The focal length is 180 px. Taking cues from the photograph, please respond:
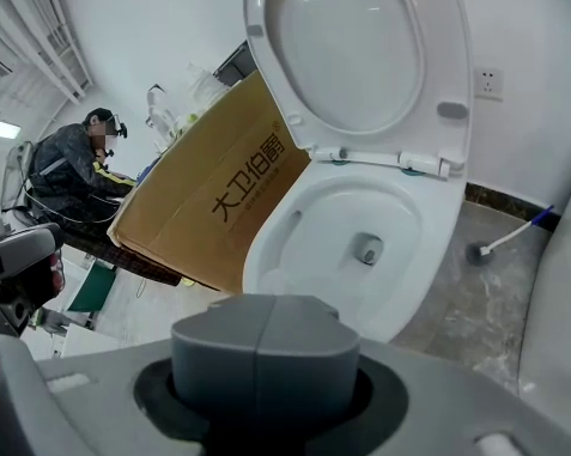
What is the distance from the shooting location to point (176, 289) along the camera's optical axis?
47.88 inches

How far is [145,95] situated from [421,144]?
2.415 m

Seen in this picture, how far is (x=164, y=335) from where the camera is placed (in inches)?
39.48

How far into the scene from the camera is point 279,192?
2.235 ft

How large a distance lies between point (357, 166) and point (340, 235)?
0.195 meters

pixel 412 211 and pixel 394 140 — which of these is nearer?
pixel 394 140

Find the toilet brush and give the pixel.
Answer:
(486, 250)

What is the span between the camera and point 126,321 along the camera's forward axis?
1430 millimetres

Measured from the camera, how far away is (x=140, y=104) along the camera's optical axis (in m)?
1.644

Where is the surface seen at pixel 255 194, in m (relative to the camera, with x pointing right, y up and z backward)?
(-0.103, 0.117, -0.616)

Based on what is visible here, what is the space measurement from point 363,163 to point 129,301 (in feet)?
8.539

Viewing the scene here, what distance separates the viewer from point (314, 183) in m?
0.439

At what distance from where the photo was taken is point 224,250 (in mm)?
597

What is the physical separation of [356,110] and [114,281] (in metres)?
4.160

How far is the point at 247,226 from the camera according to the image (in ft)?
2.063

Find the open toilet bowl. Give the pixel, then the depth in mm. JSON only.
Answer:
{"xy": [275, 260], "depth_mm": 435}

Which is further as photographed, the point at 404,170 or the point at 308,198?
the point at 308,198

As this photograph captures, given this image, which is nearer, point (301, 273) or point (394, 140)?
point (394, 140)

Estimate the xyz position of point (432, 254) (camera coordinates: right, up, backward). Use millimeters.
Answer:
(212, -35, -223)
